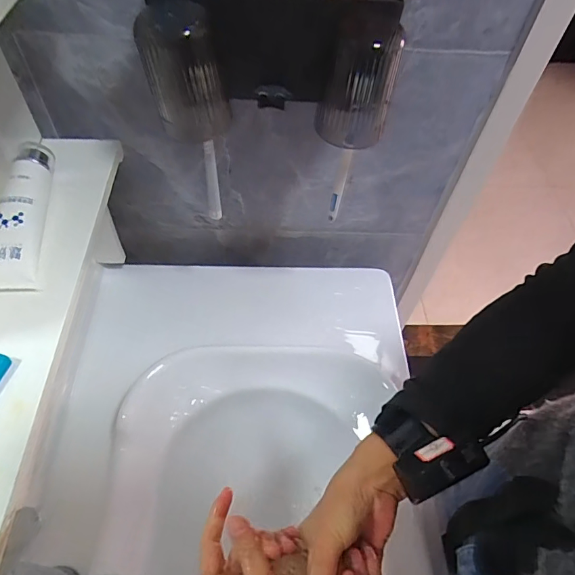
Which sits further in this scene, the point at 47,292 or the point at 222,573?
the point at 47,292

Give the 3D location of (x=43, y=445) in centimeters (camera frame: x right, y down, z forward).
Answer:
(-29.8, 19.3, 51.8)

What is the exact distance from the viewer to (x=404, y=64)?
501 millimetres

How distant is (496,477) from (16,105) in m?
0.606

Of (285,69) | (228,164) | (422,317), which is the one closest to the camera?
(285,69)

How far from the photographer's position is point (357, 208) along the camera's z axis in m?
0.682

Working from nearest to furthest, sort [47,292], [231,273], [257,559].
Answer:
1. [257,559]
2. [47,292]
3. [231,273]

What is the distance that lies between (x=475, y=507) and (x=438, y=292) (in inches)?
64.58

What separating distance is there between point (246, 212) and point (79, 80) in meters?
0.273

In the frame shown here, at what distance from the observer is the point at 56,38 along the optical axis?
46.5 cm

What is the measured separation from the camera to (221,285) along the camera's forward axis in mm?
683

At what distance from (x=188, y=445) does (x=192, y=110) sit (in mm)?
403

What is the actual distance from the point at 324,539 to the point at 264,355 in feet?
0.887

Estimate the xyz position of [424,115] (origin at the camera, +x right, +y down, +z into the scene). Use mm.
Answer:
(169, -212, 547)

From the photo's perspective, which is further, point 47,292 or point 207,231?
point 207,231

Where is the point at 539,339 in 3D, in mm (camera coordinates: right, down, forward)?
(200, 42, 346)

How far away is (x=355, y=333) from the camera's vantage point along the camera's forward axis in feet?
2.181

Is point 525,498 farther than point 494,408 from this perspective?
No

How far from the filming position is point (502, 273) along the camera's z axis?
2116mm

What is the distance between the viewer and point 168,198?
2.131 feet

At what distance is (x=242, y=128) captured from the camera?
1.804ft

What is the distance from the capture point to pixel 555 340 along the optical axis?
1.132ft

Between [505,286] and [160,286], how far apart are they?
6.285ft
